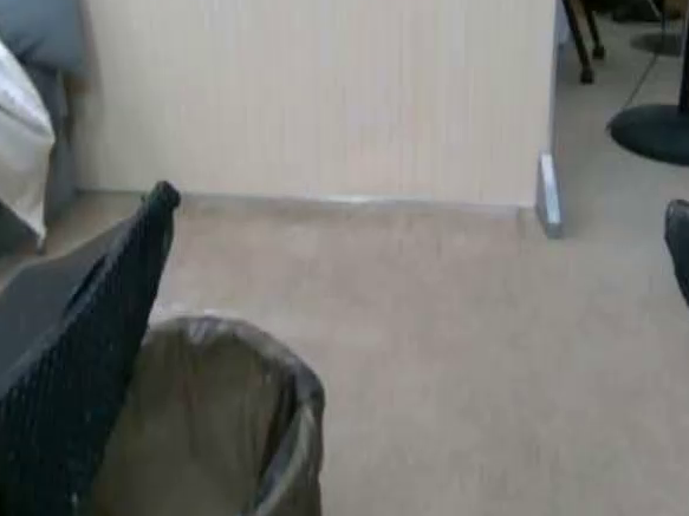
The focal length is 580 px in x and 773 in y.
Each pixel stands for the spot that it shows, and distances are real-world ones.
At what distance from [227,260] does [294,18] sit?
1.451ft

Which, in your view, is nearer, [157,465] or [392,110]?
[157,465]

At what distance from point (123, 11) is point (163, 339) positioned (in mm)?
1030

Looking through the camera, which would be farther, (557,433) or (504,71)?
(504,71)

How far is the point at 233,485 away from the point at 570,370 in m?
0.568

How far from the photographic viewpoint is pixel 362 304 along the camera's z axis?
1084 mm

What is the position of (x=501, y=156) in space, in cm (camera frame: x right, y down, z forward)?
(37.1, -17.9, 133.8)

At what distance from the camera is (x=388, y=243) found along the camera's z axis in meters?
1.248

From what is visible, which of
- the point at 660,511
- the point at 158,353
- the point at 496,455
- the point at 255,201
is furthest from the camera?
the point at 255,201

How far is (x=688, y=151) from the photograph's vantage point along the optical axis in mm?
1516

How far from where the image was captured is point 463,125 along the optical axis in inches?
52.39

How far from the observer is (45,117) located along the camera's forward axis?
1.241m

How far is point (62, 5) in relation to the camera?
1.317m

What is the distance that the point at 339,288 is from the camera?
3.689 ft

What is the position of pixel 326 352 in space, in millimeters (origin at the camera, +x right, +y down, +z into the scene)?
(-27, 118, 976)

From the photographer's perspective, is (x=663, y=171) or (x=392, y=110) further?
(x=663, y=171)

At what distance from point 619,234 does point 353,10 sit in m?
0.699

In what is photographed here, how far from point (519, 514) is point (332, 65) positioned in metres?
0.889

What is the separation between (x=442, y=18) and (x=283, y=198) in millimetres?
508

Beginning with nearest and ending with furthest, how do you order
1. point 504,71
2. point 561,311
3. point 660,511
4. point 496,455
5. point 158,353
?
point 158,353
point 660,511
point 496,455
point 561,311
point 504,71

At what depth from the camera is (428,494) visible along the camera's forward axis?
2.406 ft

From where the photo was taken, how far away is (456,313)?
1039 mm

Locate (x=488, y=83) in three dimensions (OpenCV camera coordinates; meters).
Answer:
(0.329, -0.298, 1.291)
